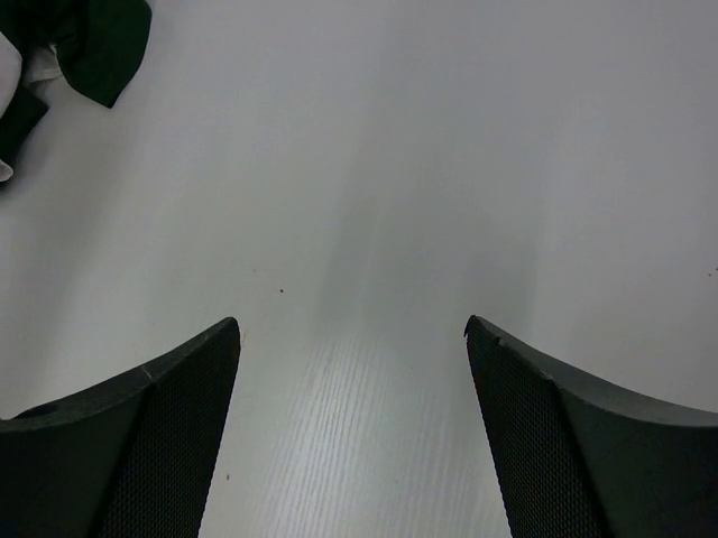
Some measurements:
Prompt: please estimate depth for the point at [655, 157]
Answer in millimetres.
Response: 281 mm

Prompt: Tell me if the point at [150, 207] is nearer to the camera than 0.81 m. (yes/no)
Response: yes

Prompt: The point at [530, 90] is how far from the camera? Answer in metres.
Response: 0.316 m

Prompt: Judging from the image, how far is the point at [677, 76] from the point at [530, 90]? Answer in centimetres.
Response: 9.2 cm

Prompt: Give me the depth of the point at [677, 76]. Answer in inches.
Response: 11.4 in

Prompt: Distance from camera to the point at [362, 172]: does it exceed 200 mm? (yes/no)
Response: yes

